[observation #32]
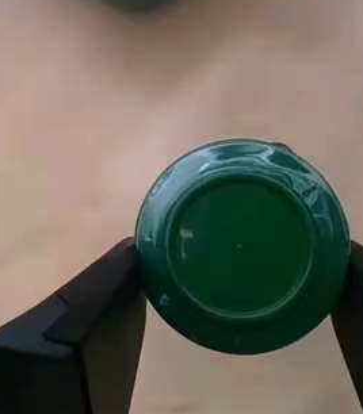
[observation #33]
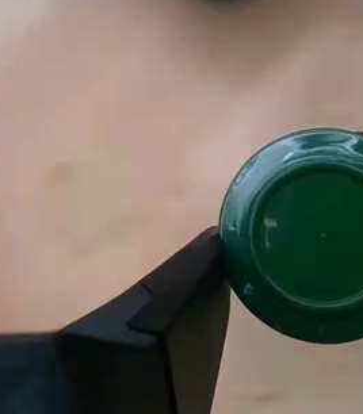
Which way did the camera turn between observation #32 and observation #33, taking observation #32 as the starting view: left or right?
left
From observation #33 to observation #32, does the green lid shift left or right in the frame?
left
